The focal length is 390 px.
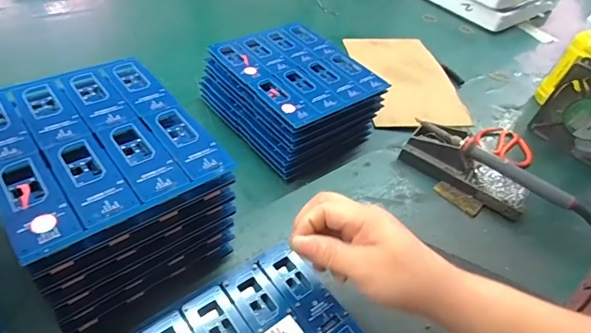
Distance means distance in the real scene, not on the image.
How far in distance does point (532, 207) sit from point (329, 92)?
0.960 ft

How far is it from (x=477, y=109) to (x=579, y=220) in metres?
0.246

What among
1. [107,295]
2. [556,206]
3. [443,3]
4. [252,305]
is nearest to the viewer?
[107,295]

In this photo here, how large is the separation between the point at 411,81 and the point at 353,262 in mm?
473

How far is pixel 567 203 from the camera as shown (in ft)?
1.547

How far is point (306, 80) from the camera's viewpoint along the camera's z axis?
50.0 cm

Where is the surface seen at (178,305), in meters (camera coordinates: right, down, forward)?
(-0.102, 0.121, 0.337)

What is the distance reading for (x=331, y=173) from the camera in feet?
1.667

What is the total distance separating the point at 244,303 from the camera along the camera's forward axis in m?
0.347

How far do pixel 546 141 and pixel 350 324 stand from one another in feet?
1.536

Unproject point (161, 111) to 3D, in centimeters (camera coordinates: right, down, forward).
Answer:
(-12.3, -5.0, 35.3)

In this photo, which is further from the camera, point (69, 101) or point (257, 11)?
point (257, 11)

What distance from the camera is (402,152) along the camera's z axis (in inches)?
21.18

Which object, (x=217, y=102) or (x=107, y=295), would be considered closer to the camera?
(x=107, y=295)

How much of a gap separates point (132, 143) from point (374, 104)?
1.071 feet

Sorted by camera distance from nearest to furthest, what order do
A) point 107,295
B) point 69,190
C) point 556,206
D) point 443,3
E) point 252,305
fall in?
point 69,190, point 107,295, point 252,305, point 556,206, point 443,3

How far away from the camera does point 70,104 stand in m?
0.341

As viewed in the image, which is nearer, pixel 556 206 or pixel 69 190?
pixel 69 190

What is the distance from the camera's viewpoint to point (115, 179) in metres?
0.291

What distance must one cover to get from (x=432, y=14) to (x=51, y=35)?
940 millimetres

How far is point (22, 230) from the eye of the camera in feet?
0.813

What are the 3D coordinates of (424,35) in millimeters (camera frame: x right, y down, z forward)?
(293, -299, 915)

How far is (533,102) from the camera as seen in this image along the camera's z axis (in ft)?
2.315
